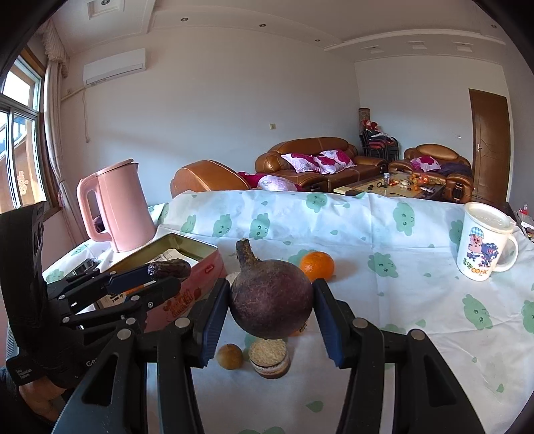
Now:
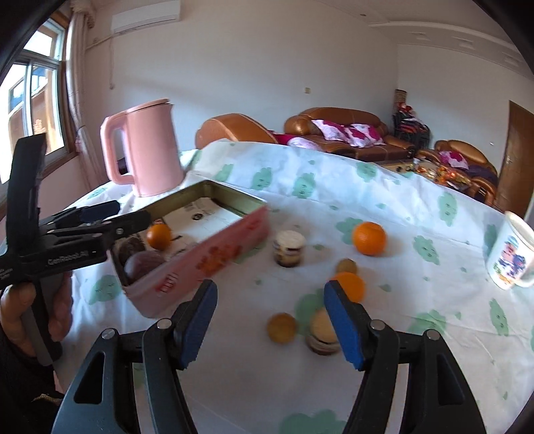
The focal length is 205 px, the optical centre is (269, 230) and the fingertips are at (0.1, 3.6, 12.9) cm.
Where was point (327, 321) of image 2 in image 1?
[262, 348]
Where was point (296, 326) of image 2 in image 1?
[243, 353]
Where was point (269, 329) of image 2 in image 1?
[217, 358]
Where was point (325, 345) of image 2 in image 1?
[265, 368]
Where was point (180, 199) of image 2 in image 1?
[148, 253]
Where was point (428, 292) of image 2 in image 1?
[383, 308]
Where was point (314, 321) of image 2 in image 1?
[253, 350]
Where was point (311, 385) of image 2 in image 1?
[258, 404]
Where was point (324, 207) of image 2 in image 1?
[278, 244]
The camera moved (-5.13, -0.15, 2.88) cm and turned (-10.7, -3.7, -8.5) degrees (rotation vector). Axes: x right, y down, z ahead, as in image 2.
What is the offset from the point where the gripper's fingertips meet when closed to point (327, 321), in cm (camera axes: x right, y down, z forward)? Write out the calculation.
Same point in image 1: (262, 348)
Lens distortion: too large to triangulate
Estimated depth ≈ 14.2 cm
Right of the camera ≈ 4.4 cm
Down from the camera ≈ 7.0 cm
Offset = (right, down, depth) - fingertips = (4.4, 7.0, 14.2) - (0.1, 3.6, 12.9) = (4.3, 3.4, 1.3) cm
If I closed now, would that point be between the fingertips? no
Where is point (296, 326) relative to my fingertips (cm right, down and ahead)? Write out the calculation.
Same point in image 1: (243, 353)
Lens distortion: too large to triangulate
Estimated depth ≈ 15.3 cm
Right of the camera ≈ 2.2 cm
Down from the camera ≈ 7.8 cm
Offset = (right, down, depth) - fingertips = (2.2, 7.8, 15.3) - (0.1, 3.6, 12.9) = (2.1, 4.2, 2.4) cm
If I closed now, would that point be between the fingertips? no
